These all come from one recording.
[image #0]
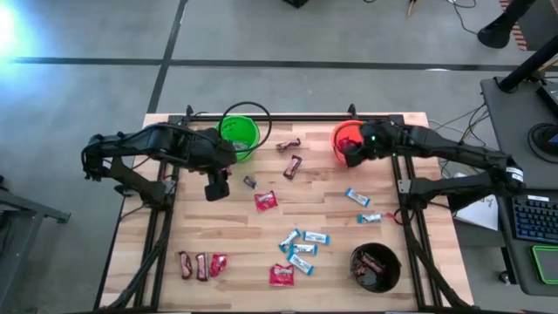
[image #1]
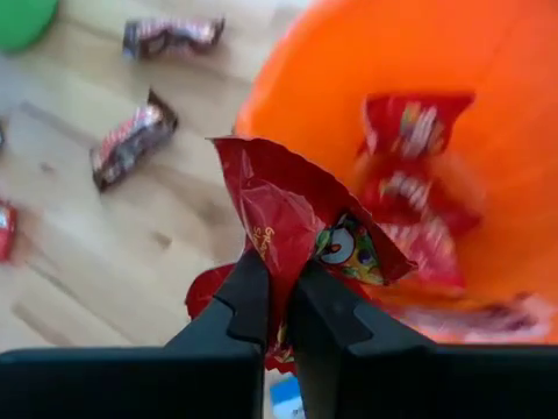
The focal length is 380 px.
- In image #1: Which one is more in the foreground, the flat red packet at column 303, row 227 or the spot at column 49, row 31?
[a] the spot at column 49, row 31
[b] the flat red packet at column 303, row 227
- [b]
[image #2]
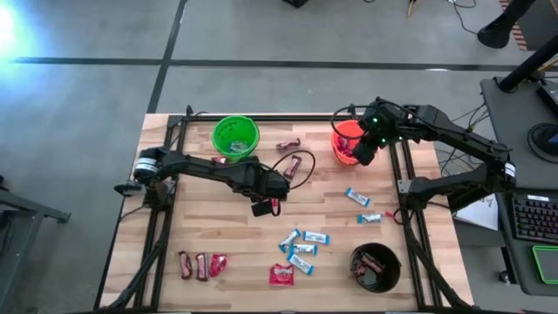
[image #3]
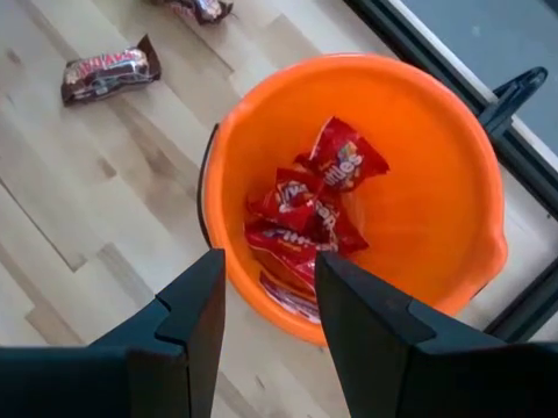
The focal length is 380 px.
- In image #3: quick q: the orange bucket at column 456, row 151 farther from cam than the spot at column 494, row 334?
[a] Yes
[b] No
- [b]
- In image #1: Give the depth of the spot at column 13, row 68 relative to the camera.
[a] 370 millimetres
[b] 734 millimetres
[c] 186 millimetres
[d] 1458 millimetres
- [a]
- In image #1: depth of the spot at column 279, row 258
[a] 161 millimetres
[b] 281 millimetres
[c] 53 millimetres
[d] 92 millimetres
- [d]
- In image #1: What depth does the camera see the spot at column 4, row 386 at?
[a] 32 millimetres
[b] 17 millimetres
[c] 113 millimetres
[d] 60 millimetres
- [a]
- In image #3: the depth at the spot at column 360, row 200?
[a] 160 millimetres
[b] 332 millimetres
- [b]
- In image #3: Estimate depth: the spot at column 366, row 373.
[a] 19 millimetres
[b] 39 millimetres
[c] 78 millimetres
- [c]
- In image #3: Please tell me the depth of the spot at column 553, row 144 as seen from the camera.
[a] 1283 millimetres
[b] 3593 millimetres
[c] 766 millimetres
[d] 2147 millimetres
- [a]
